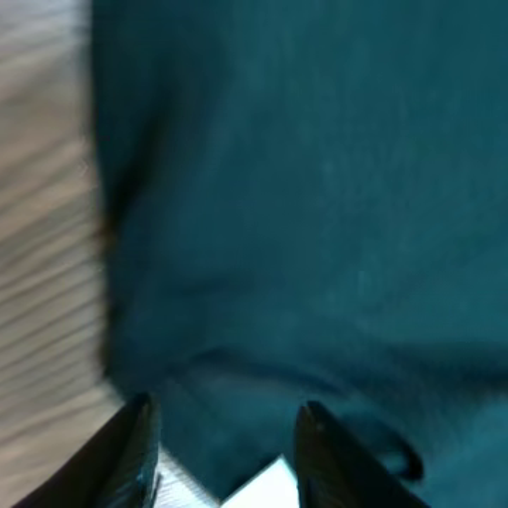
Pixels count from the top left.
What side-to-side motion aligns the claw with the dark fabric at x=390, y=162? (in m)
0.062 meters to the right
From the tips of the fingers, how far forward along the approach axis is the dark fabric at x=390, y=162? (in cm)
approximately 10.3 centimeters
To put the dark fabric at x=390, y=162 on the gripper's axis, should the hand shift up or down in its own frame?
up
